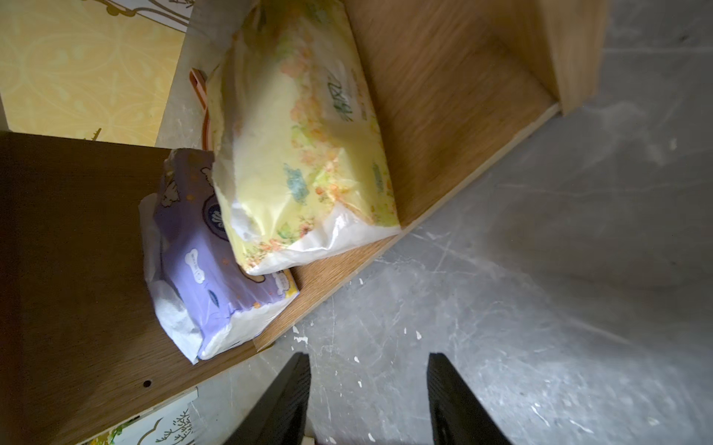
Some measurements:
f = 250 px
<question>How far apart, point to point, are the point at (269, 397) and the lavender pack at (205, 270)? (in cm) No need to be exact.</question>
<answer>Around 12 cm, point to point.</answer>
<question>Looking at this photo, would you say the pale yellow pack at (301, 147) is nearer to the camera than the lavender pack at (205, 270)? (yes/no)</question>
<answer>yes</answer>
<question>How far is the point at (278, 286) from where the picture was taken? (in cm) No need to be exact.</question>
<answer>Somewhere near 18 cm.</answer>
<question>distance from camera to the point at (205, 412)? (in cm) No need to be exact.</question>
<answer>Roughly 45 cm from the viewpoint.</answer>
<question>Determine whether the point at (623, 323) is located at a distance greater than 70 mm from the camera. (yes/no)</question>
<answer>yes</answer>
